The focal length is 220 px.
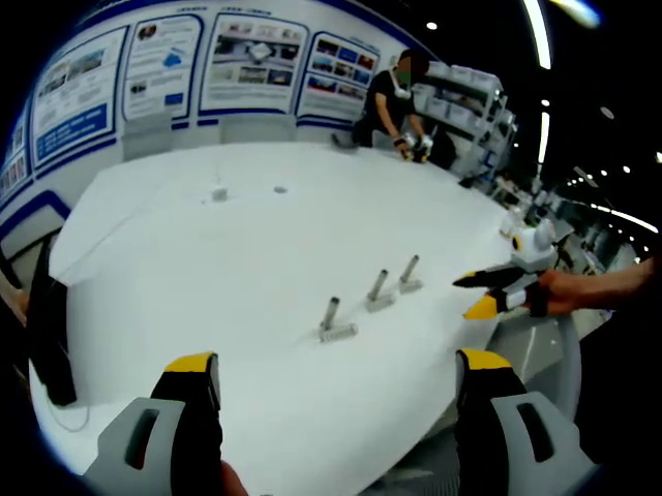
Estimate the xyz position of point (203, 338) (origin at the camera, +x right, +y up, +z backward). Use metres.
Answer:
(-0.165, -0.107, -0.226)

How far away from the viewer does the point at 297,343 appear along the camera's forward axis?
258 mm

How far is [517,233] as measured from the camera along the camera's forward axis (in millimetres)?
247

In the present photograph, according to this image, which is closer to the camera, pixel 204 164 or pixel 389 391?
pixel 389 391

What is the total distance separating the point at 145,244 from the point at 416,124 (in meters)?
1.783

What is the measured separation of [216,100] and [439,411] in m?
2.339

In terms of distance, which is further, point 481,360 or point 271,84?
point 271,84

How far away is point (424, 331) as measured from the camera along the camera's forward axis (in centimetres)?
31.4

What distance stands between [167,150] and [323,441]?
2.006 metres

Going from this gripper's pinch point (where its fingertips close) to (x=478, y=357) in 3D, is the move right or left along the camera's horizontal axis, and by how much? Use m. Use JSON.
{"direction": "right", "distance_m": 0.068}

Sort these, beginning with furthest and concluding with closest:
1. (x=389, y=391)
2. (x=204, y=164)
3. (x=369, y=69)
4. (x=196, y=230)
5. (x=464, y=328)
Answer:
(x=369, y=69) > (x=204, y=164) > (x=196, y=230) > (x=464, y=328) > (x=389, y=391)

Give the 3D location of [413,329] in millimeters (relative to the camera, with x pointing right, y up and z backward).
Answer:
(123, -119, -314)

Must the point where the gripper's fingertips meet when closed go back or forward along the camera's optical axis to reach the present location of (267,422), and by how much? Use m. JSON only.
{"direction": "forward", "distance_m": 0.057}

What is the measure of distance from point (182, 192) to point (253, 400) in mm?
527

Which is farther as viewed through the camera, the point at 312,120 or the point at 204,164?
the point at 312,120

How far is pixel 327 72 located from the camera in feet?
5.926

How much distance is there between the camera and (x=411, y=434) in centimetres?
18.3

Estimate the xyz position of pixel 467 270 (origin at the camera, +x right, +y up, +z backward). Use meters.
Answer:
(0.335, -0.043, -0.482)

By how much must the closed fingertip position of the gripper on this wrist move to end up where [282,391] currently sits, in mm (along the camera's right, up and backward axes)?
(-61, -96, -90)

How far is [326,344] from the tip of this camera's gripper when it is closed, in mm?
163

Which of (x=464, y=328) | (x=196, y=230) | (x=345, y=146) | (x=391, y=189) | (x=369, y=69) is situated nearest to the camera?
(x=464, y=328)

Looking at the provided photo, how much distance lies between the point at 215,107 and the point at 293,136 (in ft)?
3.804

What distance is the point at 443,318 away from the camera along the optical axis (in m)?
0.343

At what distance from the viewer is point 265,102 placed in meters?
1.728

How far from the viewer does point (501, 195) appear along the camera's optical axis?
393.3 cm

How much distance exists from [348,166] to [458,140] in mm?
2493

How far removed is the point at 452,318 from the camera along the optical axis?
34.6 centimetres
